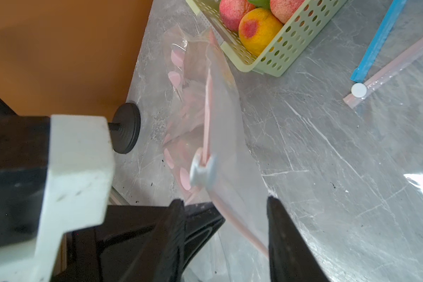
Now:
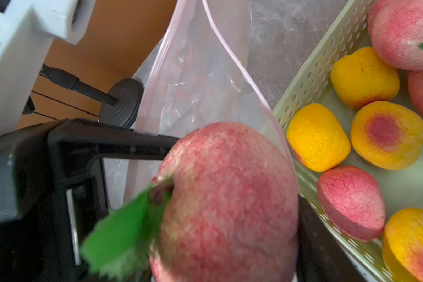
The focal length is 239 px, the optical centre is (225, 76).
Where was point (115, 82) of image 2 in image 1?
[114, 111]
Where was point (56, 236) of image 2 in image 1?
moved
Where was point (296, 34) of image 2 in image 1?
hidden
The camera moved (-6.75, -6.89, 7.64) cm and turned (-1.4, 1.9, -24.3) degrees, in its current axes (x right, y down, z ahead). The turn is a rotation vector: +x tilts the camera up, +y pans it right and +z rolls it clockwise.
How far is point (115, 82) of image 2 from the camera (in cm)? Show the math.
Same point in image 1: (114, 111)
Lens distortion: small
Corrected for the turn = (114, 111) rotated by (1.4, -1.9, 24.3) degrees = (101, 55)
Disparity in y = 55 - 82 = -27 px
Pixels from centre = 55 - 76 = -21 px
Depth = (focal length · move down - pixels from centre · move ahead) / disparity = (239 · (-6.89) - (-21) · 7.64) / (-27) = (-1646.71 - (-160.44)) / (-27) = -1486.27 / (-27) = 55.0 cm
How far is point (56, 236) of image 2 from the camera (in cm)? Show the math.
Same point in image 1: it moved, so can't triangulate
Depth ≈ 9.0 cm
